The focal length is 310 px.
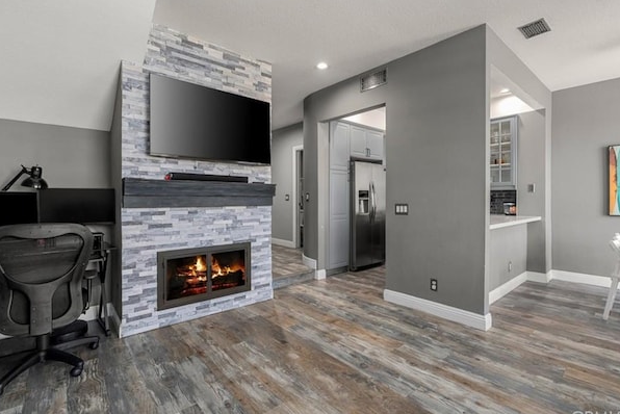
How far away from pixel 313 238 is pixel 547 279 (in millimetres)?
3436

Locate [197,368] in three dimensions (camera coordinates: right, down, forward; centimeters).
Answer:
(-82, 117, 224)

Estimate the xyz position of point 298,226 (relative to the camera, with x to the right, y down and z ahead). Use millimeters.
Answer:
(-268, 423, 6856)

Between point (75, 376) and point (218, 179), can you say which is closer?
point (75, 376)

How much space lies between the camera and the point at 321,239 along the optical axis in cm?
476

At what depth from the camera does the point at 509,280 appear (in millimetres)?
4125

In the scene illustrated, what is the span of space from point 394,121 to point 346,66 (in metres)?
0.93

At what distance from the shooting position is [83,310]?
2.27 m

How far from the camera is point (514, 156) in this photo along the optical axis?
466 cm

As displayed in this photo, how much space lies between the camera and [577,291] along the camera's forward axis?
4.09m

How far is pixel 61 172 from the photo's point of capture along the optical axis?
2.98 meters

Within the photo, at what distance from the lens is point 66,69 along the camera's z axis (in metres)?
2.61

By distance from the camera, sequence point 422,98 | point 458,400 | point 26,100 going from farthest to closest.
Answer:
point 422,98
point 26,100
point 458,400

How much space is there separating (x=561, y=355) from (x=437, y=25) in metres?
2.99

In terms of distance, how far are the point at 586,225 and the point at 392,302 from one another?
319 centimetres

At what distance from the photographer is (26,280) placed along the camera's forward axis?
6.64ft

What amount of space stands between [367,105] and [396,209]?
1.40 m

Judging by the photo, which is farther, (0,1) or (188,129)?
(188,129)

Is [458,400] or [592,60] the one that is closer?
[458,400]

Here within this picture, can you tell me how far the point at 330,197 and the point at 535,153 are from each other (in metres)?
3.04

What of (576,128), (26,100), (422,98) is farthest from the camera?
(576,128)

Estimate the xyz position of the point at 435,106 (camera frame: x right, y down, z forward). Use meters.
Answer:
(1.31, -1.05, 3.25)

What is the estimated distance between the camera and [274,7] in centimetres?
262
